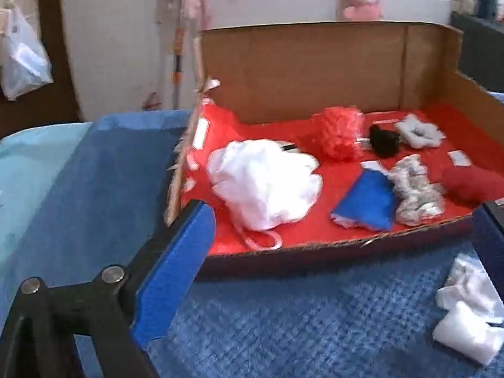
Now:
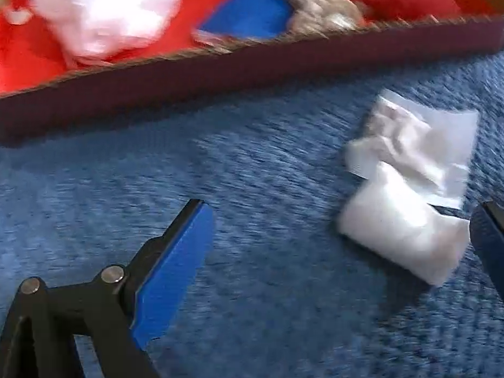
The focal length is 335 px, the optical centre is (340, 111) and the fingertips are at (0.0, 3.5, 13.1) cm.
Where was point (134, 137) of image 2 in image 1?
[303, 286]
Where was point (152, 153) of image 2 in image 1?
[317, 297]
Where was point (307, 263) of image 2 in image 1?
[414, 355]
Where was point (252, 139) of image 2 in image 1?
[380, 288]
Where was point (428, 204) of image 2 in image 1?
[484, 322]
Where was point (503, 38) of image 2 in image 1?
out of view
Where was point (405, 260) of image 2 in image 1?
[469, 352]
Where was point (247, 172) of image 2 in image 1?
[378, 307]
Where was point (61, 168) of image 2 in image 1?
[247, 302]
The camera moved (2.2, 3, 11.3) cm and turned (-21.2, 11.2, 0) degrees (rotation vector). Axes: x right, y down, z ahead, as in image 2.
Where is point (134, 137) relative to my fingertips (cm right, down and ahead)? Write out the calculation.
Match in image 1: (303, 286)
Lens distortion: too large to triangulate
Depth by eye: about 14.0 cm
Right of the camera: about -10.0 cm
Down from the camera: about 1.3 cm
Offset = (right, down, depth) - fingertips = (-10.0, 1.3, 14.0) - (0.0, 3.5, 13.1) = (-10.0, -2.2, 0.9) cm
Is that point where the fingertips would close? no
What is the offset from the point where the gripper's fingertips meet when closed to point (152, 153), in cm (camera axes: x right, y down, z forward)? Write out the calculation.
Match in image 1: (317, 297)
Lens distortion: too large to triangulate
Depth by eye: about 13.7 cm
Right of the camera: about -8.7 cm
Down from the camera: about 2.0 cm
Offset = (right, down, depth) - fingertips = (-8.7, 2.0, 13.7) - (0.0, 3.5, 13.1) = (-8.7, -1.5, 0.6) cm
Is that point where the fingertips would close? no
